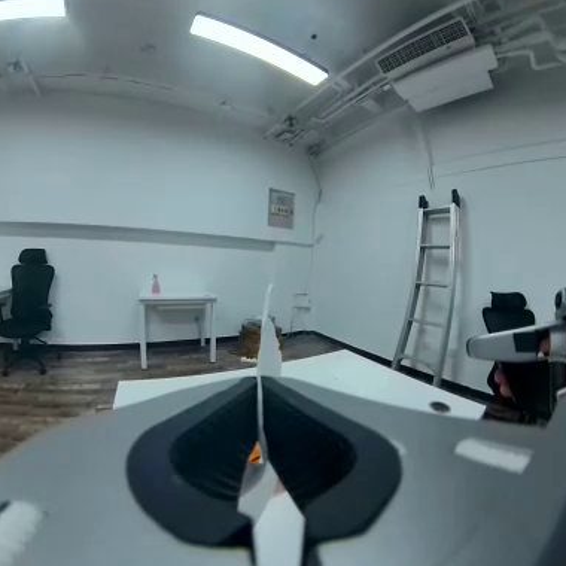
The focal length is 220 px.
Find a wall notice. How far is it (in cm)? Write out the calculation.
Pixel: (279, 209)
Endpoints: (281, 191), (281, 228)
Size in the image = 228 - 191 = 37 px
Real size ≈ 50.0 cm
Depth = focal length × real size / size in the image = 220 × 50.0 / 37 = 297.3 cm
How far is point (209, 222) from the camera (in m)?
2.454
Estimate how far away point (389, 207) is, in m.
2.119
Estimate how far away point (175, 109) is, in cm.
212.9
